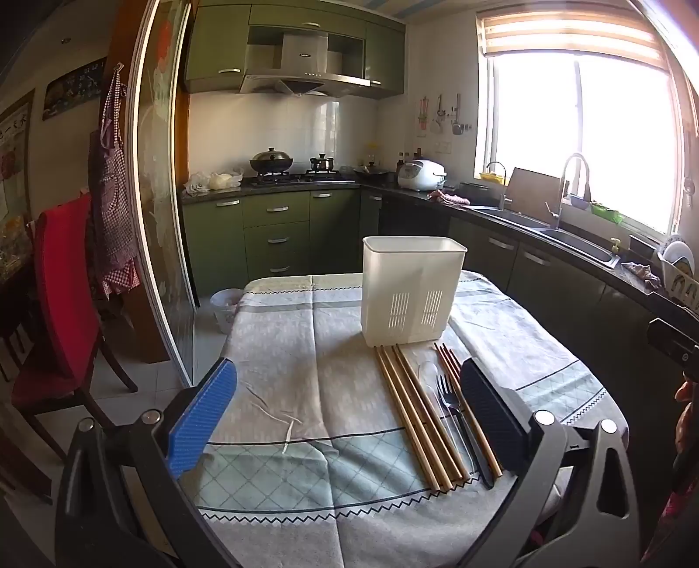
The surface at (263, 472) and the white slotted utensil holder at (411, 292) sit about 29.1 centimetres from each other.
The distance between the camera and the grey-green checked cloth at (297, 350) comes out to 39.3 centimetres.
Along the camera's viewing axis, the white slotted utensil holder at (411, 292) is 36.5 centimetres out.
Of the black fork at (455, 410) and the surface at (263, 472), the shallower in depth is the surface at (263, 472).
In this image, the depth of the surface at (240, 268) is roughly 177.0 centimetres.
